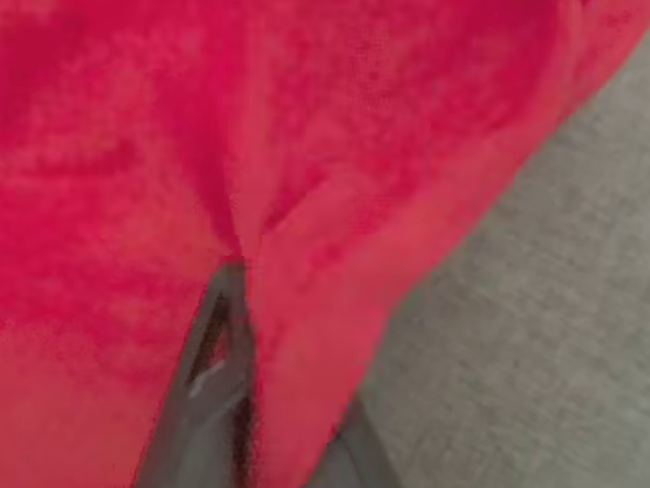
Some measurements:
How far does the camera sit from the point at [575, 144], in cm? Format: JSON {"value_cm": 15.0}
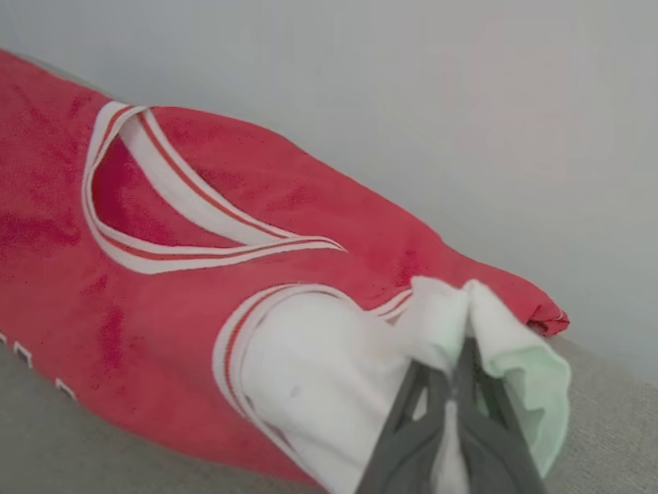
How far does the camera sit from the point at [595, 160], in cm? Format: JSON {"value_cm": 32.4}
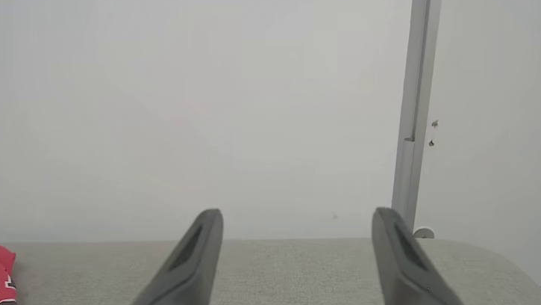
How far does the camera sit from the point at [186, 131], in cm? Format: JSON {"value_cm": 61.9}
